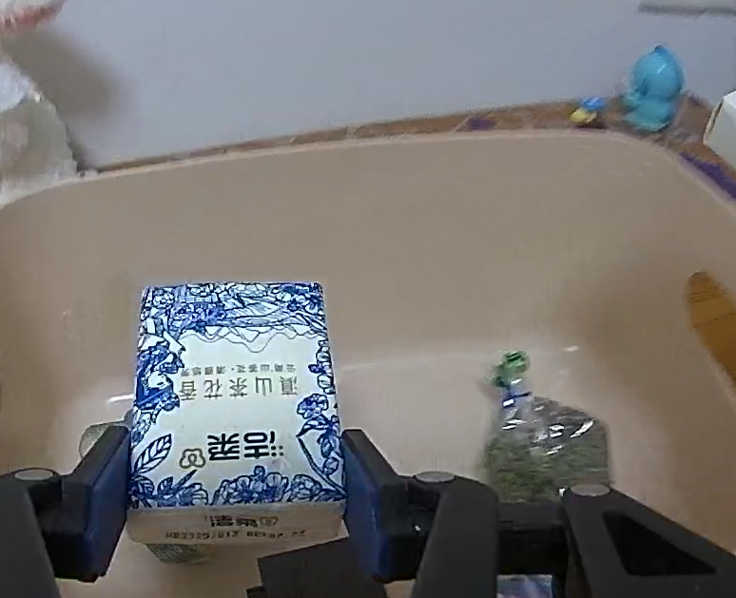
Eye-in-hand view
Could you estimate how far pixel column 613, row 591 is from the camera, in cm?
7.2 cm
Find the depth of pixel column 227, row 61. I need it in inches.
20.3 in
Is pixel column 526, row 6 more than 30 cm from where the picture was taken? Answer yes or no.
Yes
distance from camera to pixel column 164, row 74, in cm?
50.5 cm
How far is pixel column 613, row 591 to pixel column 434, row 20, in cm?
54.0 cm
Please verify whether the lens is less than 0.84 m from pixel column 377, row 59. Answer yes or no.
Yes
